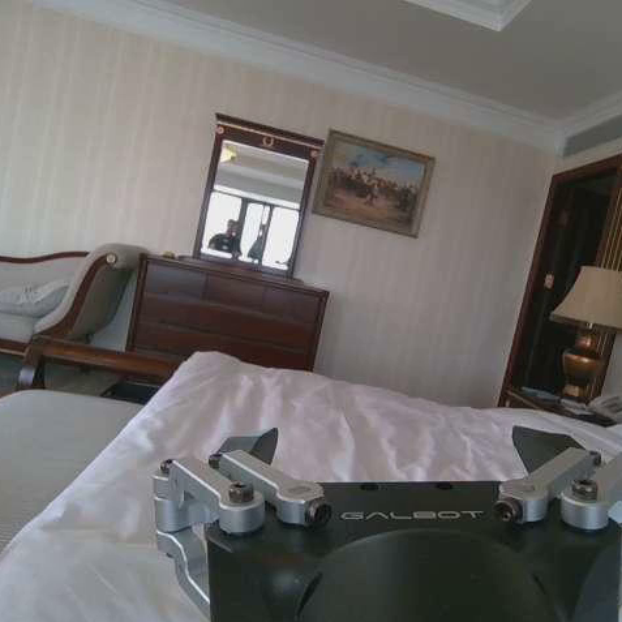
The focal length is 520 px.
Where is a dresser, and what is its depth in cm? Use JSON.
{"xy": [197, 305], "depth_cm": 315.3}
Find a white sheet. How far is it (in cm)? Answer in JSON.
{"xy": [86, 566], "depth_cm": 52.4}
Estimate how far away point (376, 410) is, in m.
1.544
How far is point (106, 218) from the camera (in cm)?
343.1
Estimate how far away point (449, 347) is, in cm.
398.7
